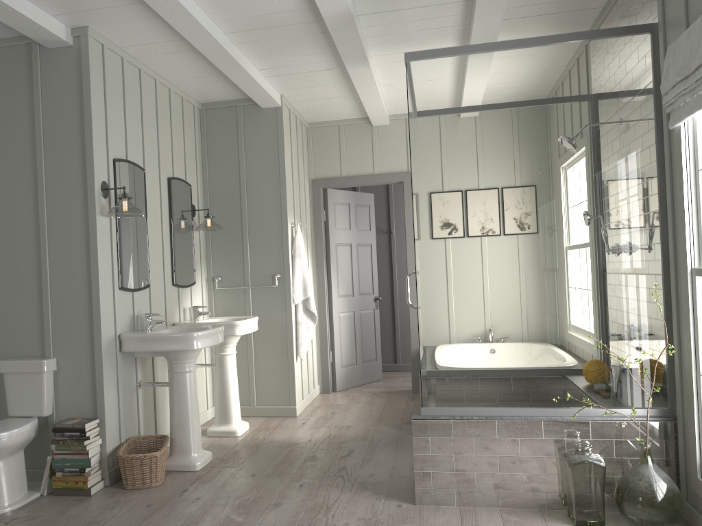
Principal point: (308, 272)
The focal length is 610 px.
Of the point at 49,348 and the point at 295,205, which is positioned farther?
the point at 295,205

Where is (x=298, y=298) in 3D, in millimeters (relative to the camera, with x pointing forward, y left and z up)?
(5271, 88, -231)

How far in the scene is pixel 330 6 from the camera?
3.32 m

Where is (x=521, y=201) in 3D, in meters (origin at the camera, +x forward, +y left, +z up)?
(3.06, -1.08, 0.36)

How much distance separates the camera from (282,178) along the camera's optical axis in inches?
206

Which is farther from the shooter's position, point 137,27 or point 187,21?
point 137,27

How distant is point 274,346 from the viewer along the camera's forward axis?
17.3ft

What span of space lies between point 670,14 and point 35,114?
137 inches

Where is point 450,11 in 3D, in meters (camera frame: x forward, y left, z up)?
(3.69, -0.87, 1.59)

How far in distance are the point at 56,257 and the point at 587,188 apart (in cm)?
303

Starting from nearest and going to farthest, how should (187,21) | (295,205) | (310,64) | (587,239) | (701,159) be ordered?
1. (701,159)
2. (587,239)
3. (187,21)
4. (310,64)
5. (295,205)

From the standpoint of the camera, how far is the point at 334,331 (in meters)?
6.24

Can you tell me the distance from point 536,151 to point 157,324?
8.38 feet

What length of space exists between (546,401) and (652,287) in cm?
75

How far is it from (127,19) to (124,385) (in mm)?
2250

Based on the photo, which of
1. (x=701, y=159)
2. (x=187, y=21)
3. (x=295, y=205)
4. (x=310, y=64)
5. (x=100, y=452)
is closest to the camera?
(x=701, y=159)

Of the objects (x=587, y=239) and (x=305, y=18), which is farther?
(x=305, y=18)

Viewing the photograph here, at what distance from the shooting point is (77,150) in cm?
369

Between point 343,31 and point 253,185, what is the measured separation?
6.23 ft

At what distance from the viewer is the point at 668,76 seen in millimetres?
2673

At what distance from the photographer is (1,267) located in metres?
3.81

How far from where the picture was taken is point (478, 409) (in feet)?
10.2

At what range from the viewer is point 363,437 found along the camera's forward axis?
4483 mm
